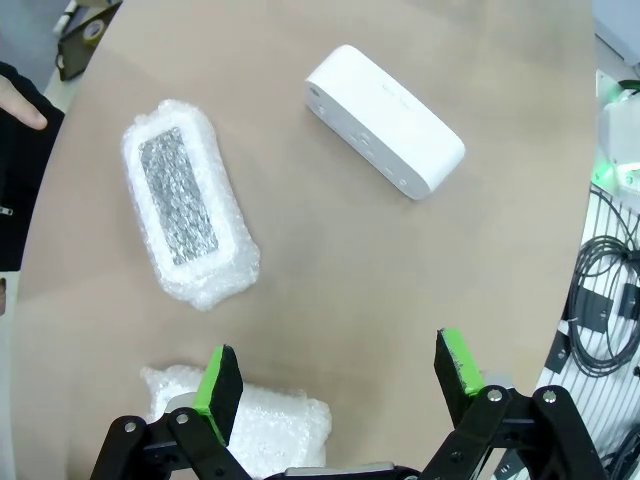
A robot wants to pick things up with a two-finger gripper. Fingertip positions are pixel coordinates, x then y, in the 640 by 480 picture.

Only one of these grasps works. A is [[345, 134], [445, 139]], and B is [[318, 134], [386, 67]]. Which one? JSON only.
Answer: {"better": "B", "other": "finger_hits_object"}

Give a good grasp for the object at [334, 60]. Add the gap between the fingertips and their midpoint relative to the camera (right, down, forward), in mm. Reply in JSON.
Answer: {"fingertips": [[360, 170], [419, 95]], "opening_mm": 88, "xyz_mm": [61, -93, 287]}

